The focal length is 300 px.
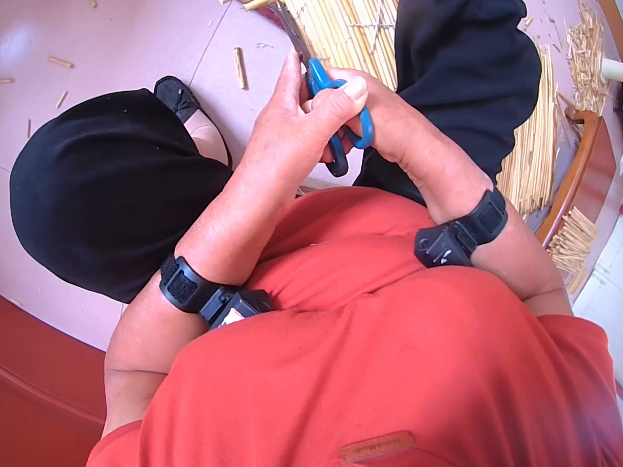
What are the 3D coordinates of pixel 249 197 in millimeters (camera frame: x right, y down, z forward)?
(-42, -24, 203)

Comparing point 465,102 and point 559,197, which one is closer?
point 465,102

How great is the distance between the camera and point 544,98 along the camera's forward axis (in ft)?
2.269

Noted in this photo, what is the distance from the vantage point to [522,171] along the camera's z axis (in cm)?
79.2

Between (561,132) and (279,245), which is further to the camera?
(561,132)

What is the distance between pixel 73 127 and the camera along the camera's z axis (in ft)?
0.509

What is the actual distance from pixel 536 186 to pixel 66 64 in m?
1.417

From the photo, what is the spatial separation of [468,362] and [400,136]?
0.537 feet

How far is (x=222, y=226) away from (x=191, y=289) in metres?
0.057

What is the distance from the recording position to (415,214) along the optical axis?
0.310 metres

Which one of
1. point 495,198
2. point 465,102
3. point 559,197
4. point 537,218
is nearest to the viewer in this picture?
point 495,198

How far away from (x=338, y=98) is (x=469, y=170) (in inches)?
4.85

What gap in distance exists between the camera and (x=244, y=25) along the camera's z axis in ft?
1.554

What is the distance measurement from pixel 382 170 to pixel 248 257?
0.199 meters

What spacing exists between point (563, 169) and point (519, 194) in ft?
1.474

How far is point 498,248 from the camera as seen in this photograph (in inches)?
9.12

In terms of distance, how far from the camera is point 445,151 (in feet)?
0.708

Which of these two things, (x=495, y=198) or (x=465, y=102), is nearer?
(x=495, y=198)

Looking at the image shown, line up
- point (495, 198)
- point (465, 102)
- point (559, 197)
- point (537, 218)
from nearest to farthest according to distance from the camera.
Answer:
1. point (495, 198)
2. point (465, 102)
3. point (559, 197)
4. point (537, 218)

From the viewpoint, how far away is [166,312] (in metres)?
0.221

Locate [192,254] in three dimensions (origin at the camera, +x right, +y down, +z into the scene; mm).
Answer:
(-88, 17, 214)

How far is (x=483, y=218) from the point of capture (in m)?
0.226

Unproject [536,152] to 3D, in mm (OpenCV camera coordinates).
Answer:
(776, -248, 786)
